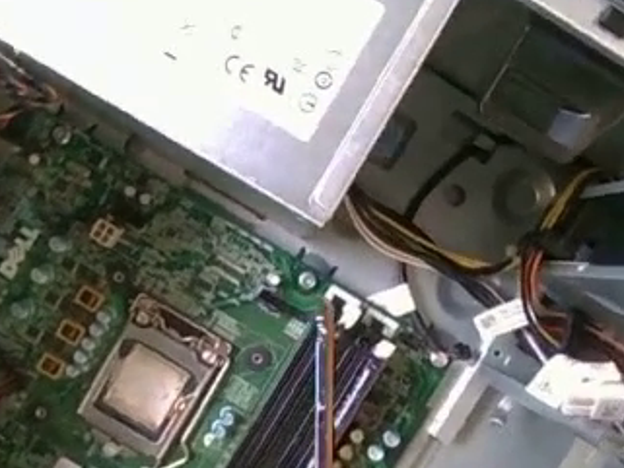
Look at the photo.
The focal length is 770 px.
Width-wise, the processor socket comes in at 5.0 centimeters.
